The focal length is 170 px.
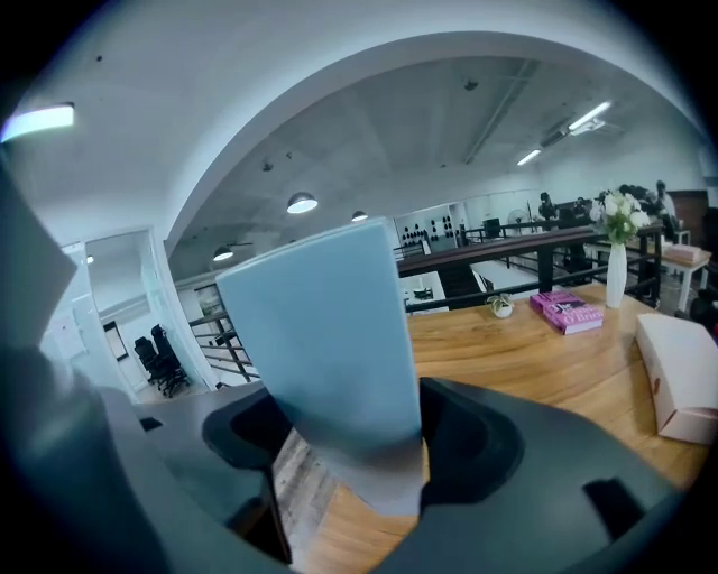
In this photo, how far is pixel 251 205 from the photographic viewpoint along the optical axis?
146.86 inches

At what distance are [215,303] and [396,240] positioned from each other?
7.165 m

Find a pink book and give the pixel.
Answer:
(565,311)

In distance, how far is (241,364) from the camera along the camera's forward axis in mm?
1608

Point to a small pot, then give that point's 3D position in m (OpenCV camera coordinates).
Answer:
(502, 303), at (0.453, 0.028, 0.438)

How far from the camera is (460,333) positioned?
0.476m

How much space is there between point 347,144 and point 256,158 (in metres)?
1.789

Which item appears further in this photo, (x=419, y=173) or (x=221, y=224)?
(x=419, y=173)

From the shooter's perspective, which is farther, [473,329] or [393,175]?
[393,175]

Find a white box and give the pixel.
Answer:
(686,370)

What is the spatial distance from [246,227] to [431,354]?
624.4 centimetres

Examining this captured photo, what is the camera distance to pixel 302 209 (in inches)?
102.70

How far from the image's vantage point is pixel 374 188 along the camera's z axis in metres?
5.274

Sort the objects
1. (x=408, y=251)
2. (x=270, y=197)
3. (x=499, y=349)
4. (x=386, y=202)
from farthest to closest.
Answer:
1. (x=408, y=251)
2. (x=386, y=202)
3. (x=270, y=197)
4. (x=499, y=349)

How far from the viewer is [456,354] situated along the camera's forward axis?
398 mm

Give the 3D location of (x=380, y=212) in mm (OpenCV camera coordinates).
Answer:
(848, -3008, 5828)

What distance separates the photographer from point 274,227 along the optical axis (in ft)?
18.270

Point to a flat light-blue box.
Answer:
[325,325]

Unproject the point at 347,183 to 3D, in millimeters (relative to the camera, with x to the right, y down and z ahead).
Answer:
(-318, -3356, 4571)

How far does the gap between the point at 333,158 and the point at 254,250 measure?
11.062 feet

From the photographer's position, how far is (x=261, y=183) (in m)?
3.036
